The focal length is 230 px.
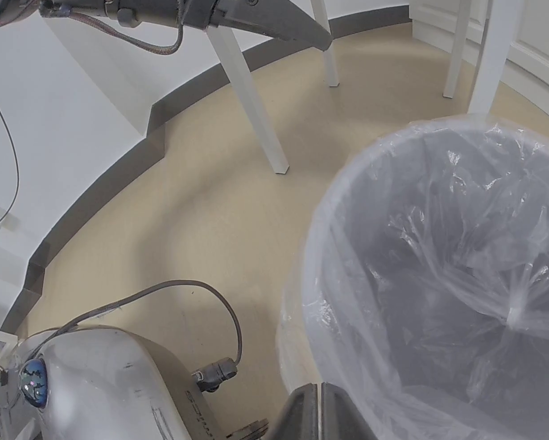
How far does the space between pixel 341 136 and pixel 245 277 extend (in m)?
0.374

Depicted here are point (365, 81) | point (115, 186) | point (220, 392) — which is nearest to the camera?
point (220, 392)

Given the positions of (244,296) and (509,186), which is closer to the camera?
(509,186)

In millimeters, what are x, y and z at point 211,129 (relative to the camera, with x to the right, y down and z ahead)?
(-207, -293, 748)

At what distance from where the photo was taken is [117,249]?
61.9 cm

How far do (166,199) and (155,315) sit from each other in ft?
1.043

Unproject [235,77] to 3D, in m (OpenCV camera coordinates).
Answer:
(-0.065, -0.220, 0.344)

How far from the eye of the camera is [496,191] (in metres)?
0.126

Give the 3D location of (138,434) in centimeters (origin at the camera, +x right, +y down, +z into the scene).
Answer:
(-9.5, 12.7, 9.9)

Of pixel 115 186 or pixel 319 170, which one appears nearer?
pixel 319 170

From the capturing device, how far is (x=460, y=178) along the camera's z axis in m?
0.136

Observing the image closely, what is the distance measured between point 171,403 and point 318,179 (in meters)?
0.431

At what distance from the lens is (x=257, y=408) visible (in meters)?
0.279

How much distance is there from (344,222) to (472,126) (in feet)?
0.370

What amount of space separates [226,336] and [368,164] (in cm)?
35.0

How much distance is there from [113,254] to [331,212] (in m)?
0.711

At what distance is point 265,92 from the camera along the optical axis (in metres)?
0.767

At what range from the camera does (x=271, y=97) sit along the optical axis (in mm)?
732

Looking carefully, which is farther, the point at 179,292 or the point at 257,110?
the point at 179,292

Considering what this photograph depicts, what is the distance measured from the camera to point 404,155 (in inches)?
5.65

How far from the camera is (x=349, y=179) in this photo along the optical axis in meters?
0.136

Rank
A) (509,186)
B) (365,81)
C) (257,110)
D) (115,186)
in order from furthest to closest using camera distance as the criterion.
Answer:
1. (115,186)
2. (365,81)
3. (257,110)
4. (509,186)

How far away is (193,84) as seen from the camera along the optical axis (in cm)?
88.1
